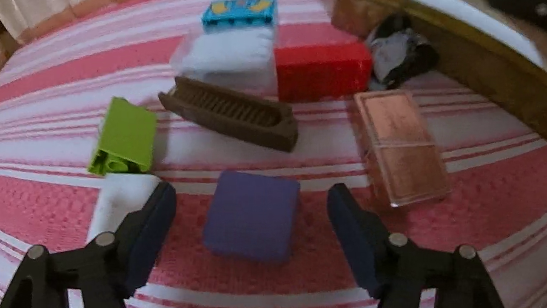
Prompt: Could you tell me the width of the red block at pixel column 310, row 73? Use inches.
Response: 1.4 in

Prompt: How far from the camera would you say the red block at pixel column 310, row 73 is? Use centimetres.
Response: 15.7 cm

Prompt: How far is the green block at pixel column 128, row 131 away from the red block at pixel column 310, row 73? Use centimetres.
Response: 11.3 cm

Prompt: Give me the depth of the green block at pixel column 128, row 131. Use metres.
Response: 0.133 m

